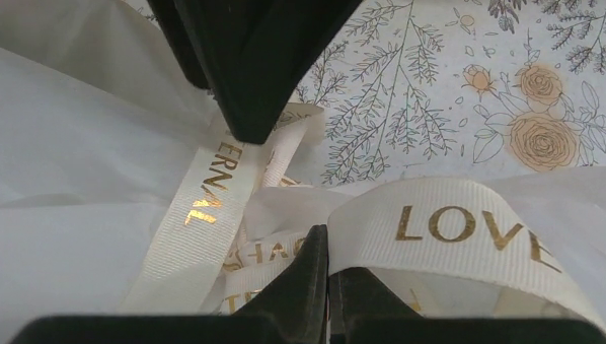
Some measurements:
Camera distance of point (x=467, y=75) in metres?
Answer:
0.267 meters
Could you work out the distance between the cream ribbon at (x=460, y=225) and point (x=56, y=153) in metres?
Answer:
0.149 meters
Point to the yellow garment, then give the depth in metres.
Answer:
I don't see a yellow garment.
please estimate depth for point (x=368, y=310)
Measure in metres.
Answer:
0.080 meters
